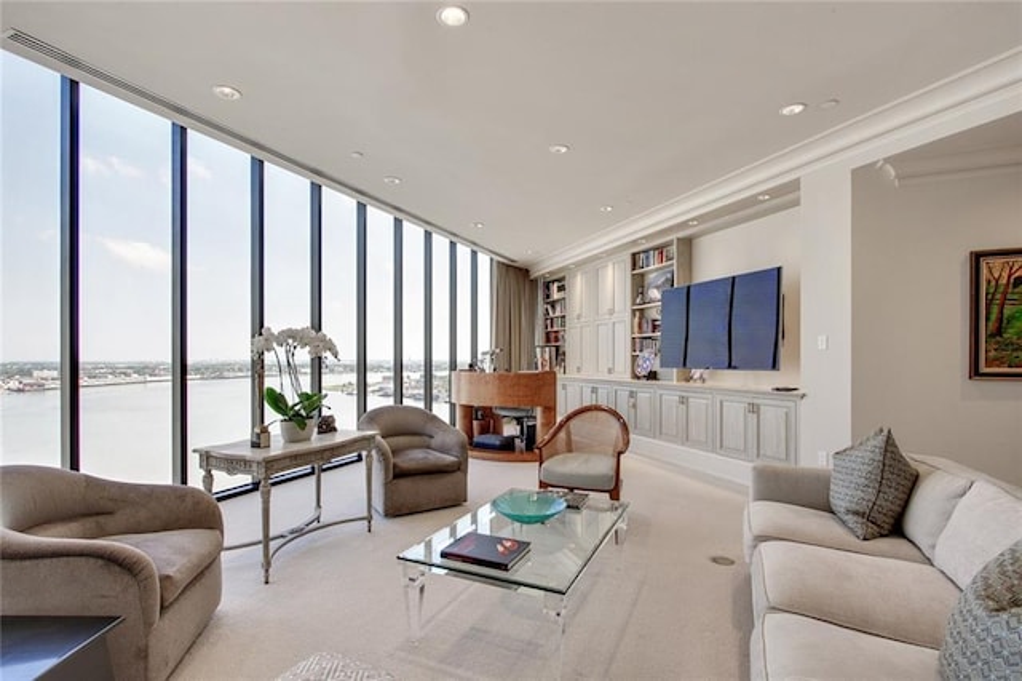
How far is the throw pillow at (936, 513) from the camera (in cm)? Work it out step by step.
Opposite edges: (958, 474), (928, 559)
Real size ≈ 37.1 cm
Size in pixels = √((958 − 928)² + (559 − 474)²) = 90 px
Focal length ≈ 470 px
Depth = focal length × real size / size in pixels = 470 × 37.1 / 90 = 193.7 cm
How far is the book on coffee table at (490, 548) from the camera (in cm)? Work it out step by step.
Opposite edges: (448, 544), (523, 557)
Real size ≈ 32.5 cm
Size in pixels = √((523 − 448)² + (557 − 544)²) = 76 px
Depth = focal length × real size / size in pixels = 470 × 32.5 / 76 = 201.0 cm
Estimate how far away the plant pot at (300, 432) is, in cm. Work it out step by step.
Opposite edges: (280, 432), (316, 429)
Real size ≈ 22.2 cm
Size in pixels = √((316 − 280)² + (432 − 429)²) = 36 px
Depth = focal length × real size / size in pixels = 470 × 22.2 / 36 = 289.8 cm
